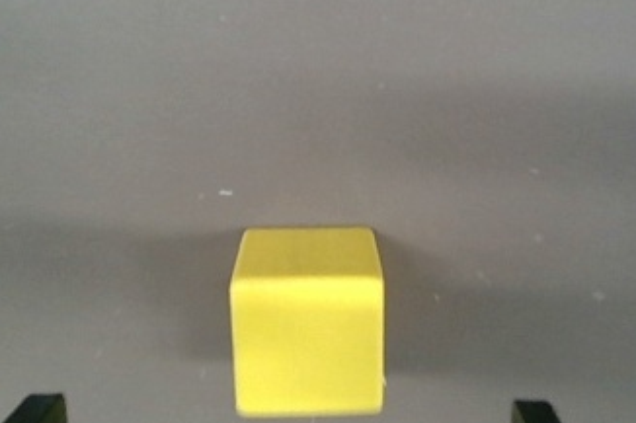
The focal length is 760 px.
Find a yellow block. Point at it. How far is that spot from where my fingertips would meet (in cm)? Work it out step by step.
Where the fingertips would meet: pixel (296, 418), depth ≈ 16.4 cm
Yellow block: pixel (309, 285), depth ≈ 24.4 cm
Forward = object depth − fingertip depth = 24.4 − 16.4 = 8.0 cm
Right of the fingertips ≈ -0.1 cm
Down from the fingertips ≈ -1.4 cm
Total distance = √(forward² + right² + down²) = √(8.0² + (-0.1)² + (-1.4)²) = 8.1 cm
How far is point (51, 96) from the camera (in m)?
0.276
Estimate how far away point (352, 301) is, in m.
0.244
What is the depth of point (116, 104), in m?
0.277
